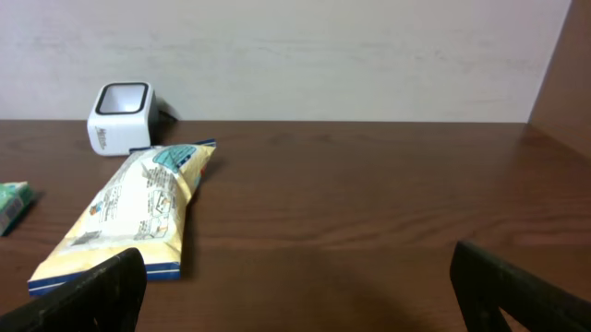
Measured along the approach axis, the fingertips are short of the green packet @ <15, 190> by 228 mm.
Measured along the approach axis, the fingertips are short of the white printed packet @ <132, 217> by 180 mm.
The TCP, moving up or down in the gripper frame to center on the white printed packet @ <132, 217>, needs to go 103 mm down.
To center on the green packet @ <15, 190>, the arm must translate left.
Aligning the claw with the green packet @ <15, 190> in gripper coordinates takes 325 mm left and 100 mm down.
